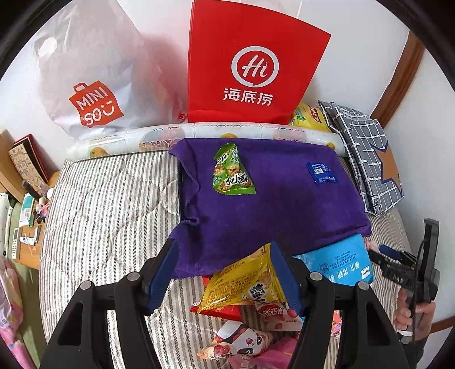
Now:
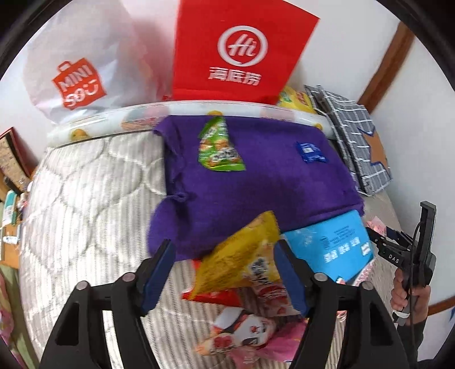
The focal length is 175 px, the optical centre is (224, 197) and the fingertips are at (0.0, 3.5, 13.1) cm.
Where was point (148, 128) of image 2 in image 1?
[165, 148]
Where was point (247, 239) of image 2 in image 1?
[248, 268]
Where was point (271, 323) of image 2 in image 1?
[267, 337]
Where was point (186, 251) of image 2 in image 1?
[197, 270]
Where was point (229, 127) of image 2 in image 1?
[242, 149]
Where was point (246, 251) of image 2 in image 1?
[247, 278]
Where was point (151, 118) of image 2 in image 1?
[167, 140]
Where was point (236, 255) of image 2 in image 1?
[239, 279]
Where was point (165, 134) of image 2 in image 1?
[180, 158]
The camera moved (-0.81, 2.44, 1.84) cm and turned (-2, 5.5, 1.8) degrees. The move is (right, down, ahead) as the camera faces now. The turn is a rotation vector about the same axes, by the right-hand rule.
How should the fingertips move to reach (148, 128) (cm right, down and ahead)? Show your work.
Match in image 1: (165, 148)
Lens distortion: too large to triangulate
Depth ≈ 25.9 cm
Right of the camera ≈ -12.8 cm
Down from the camera ≈ -11.7 cm
Offset = (right, down, depth) - fingertips = (-12.8, -11.7, 25.9) - (0.0, 3.5, 13.1) = (-12.8, -15.2, 12.8) cm
Between the fingers? no
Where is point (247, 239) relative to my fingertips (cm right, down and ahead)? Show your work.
Match in image 1: (248, 268)
Lens distortion: too large to triangulate
Depth ≈ 13.1 cm
Right of the camera ≈ 1.8 cm
Down from the camera ≈ 3.3 cm
Offset = (right, down, depth) - fingertips = (1.8, 3.3, 13.1) - (0.0, 3.5, 13.1) = (1.8, -0.2, 0.0) cm
Between the fingers? yes
